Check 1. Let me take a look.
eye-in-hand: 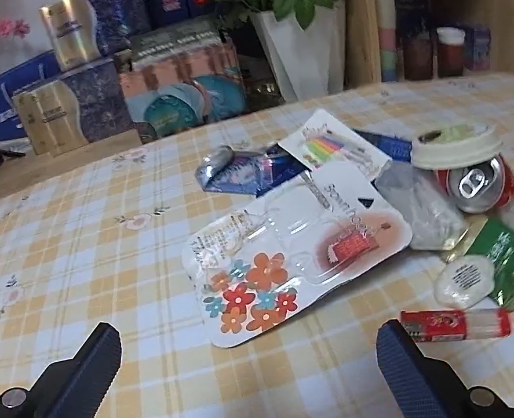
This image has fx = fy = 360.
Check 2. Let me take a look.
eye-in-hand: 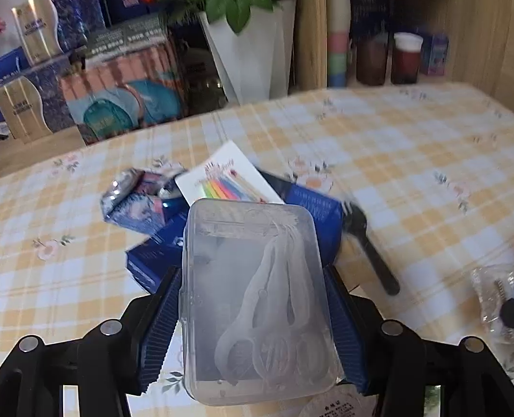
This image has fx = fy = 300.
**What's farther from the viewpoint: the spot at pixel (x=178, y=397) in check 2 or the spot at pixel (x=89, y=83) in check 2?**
spot at pixel (x=89, y=83) in check 2

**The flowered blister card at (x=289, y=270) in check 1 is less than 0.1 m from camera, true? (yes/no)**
no

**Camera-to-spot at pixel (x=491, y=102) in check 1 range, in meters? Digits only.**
0.511

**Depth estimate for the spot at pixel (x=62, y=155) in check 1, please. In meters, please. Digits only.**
0.700

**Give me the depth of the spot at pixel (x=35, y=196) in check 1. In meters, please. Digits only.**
0.498

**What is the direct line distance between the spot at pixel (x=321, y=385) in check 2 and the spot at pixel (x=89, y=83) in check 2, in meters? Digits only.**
0.489

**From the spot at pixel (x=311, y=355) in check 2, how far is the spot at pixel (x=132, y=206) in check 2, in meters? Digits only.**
0.260

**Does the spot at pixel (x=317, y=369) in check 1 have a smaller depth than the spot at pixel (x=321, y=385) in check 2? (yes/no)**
no

